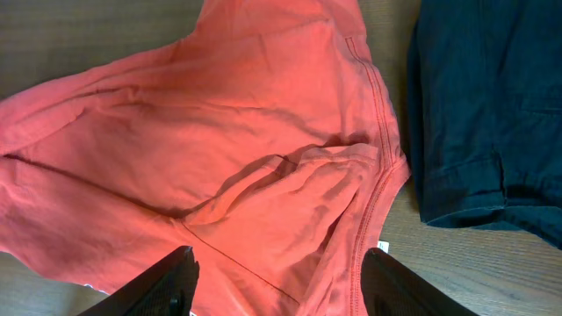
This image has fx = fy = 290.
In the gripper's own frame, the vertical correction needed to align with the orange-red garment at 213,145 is 5.7 cm down.
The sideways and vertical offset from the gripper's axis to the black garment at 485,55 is 16.9 cm right and 5.1 cm up.
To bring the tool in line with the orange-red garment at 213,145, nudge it left.
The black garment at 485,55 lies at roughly 23.3 cm from the camera.
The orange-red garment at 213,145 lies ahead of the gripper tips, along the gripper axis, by 24.2 cm.
